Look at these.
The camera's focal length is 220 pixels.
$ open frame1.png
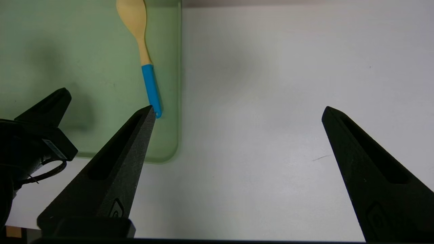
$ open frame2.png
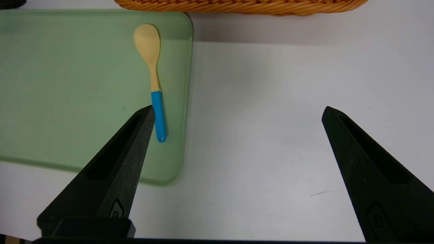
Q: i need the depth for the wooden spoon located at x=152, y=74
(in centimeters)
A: 33.6 centimeters
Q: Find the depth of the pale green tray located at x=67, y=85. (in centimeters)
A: 37.3 centimeters
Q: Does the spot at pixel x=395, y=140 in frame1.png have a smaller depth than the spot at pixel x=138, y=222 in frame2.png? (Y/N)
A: Y
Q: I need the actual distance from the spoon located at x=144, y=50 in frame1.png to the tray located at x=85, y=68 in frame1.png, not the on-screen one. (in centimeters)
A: 10.4 centimeters
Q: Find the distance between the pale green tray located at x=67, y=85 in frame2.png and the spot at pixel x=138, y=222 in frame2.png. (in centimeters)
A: 26.0 centimeters
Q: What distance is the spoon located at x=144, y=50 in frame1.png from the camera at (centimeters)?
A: 31.4 centimeters
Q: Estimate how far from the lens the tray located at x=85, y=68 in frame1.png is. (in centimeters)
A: 33.8 centimeters
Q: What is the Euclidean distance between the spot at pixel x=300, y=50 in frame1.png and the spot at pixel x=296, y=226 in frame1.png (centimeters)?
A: 24.7 centimeters
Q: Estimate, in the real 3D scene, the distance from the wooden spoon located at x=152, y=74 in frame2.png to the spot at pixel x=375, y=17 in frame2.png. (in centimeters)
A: 31.9 centimeters
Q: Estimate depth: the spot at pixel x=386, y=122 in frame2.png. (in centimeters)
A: 28.7 centimeters
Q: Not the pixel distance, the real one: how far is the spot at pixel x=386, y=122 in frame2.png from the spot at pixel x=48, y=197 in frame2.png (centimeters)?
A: 54.8 centimeters
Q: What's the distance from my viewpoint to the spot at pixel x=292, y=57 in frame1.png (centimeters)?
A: 29.5 centimeters
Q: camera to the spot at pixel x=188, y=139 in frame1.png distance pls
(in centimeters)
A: 32.8 centimeters
